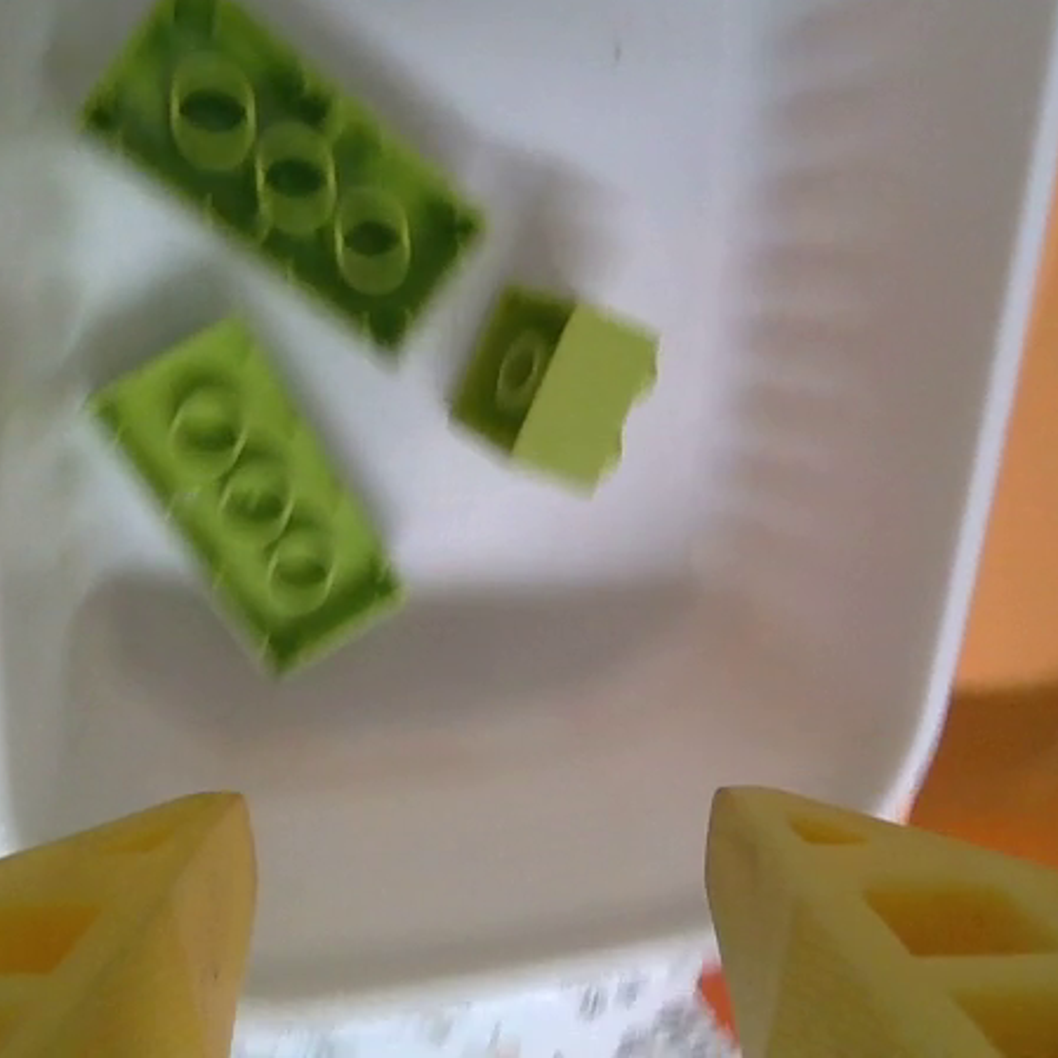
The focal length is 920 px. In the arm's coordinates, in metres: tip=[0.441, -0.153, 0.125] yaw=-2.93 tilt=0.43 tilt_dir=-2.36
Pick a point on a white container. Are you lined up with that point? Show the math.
White container: at (835, 397)
Spot straight below the gripper: (304, 573)
Error right in the picture ≈ 0.101 m
Error up in the picture ≈ 0.032 m
Picture right, in the arm's axes = (cos(yaw), sin(yaw)) = (cos(-2.93), sin(-2.93)) = (-0.978, -0.210)
Picture up, in the arm's axes = (-sin(yaw), cos(yaw)) = (0.210, -0.978)
Move = error right × picture right + error up × picture up = 0.101 × (-0.978, -0.210) + 0.032 × (0.210, -0.978) = (-0.092, -0.053) m
Target = tip + move = (0.441, -0.153) + (-0.092, -0.053) = (0.349, -0.206) m
Length of the move = √((-0.092)² + (-0.053)²) = 0.106 m
Lined up (within 0.02 m)? 0.106 ≥ 0.02, so no
